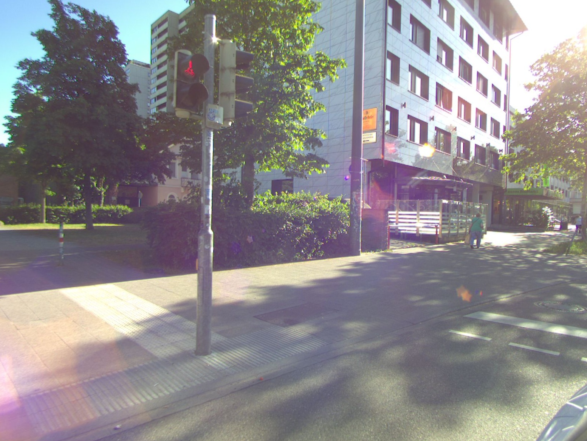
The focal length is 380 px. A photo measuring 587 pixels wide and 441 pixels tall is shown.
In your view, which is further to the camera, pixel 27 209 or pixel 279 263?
pixel 27 209

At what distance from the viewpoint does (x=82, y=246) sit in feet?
36.3

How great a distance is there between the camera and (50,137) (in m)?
15.4

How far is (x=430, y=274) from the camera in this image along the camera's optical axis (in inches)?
366

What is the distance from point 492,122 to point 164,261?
35.5 m

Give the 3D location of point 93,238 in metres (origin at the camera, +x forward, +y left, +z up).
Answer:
(13.65, 7.45, -0.64)

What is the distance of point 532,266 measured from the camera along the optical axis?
11.3m

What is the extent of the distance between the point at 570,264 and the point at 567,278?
326 cm

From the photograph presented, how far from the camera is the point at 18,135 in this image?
16.4m

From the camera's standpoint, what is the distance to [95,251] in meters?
10.0

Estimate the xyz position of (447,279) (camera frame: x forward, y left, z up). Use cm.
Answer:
(857, -343, -127)

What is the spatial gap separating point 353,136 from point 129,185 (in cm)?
3864

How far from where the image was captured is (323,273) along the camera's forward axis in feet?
28.7

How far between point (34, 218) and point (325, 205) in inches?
949

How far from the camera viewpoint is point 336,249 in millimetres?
12936

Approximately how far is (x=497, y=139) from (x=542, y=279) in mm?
31733

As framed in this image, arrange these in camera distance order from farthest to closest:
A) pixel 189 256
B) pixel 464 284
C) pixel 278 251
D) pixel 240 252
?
pixel 278 251 > pixel 240 252 > pixel 189 256 > pixel 464 284

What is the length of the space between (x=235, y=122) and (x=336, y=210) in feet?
30.4

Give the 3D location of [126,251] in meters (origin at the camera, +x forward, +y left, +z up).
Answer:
(10.11, 4.59, -0.81)

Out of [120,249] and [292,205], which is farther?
[292,205]

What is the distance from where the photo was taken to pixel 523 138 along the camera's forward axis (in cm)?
2050

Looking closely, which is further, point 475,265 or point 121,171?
point 121,171

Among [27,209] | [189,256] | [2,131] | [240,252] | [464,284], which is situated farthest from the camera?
[27,209]
